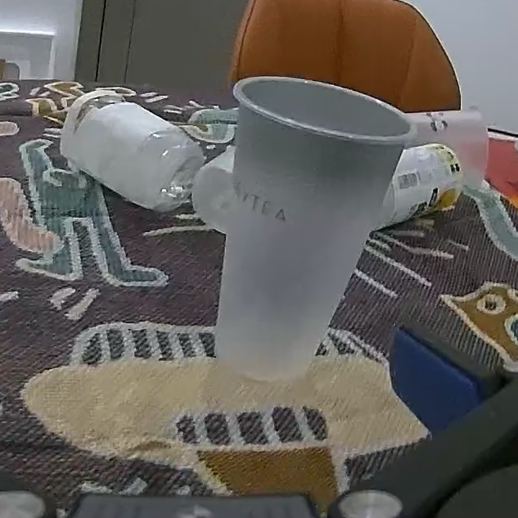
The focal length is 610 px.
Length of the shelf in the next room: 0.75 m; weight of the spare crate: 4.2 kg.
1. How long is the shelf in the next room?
The shelf in the next room is 0.75 m long.
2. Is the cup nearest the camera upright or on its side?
upright
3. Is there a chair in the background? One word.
Yes
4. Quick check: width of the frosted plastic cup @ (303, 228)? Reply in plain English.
Roughly 67 millimetres.
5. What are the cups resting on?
a patterned woven cloth
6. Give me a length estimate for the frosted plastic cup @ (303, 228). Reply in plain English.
Around 151 millimetres, longest side.
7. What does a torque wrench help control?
how tightly a bolt is turned
